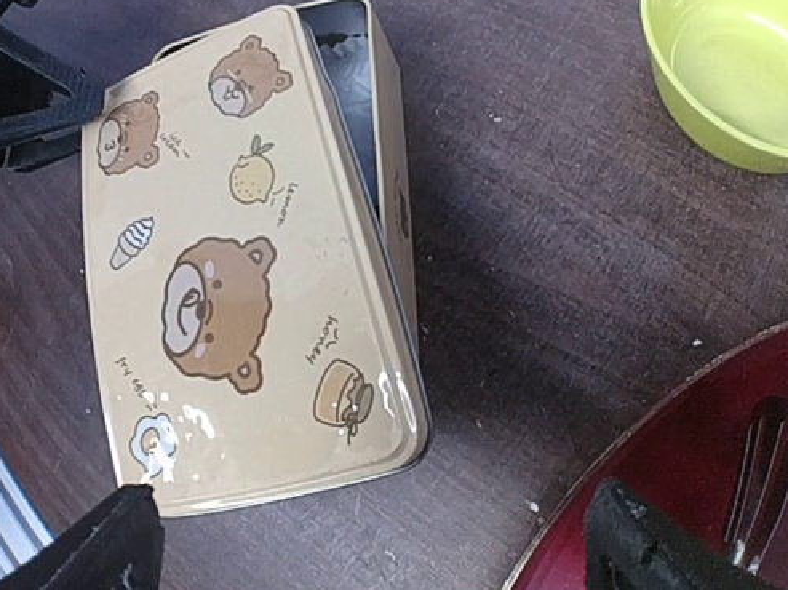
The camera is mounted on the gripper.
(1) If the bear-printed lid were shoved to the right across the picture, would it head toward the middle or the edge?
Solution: The middle
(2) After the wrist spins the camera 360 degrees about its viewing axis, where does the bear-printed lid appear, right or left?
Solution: Left
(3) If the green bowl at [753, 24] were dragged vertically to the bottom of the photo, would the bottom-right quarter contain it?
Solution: Yes
